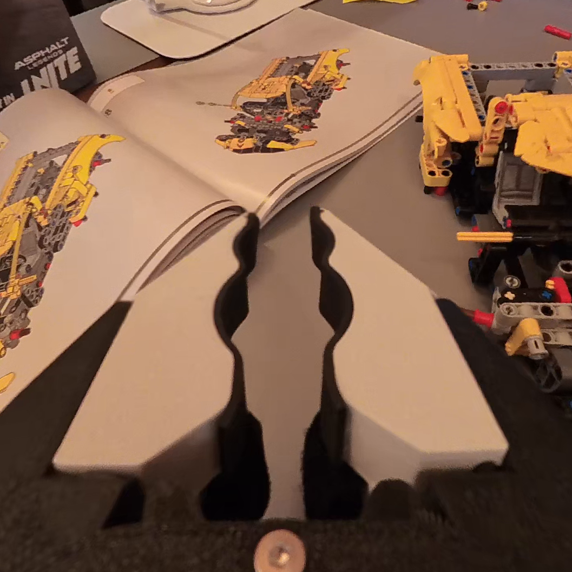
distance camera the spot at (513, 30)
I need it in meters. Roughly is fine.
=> 0.38
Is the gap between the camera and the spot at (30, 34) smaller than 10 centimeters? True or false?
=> False
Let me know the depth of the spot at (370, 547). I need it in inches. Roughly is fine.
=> 2
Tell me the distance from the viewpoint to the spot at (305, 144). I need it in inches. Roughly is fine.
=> 11
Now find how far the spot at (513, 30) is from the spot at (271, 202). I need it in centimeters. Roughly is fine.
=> 32
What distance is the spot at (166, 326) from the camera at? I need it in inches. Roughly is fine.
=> 3
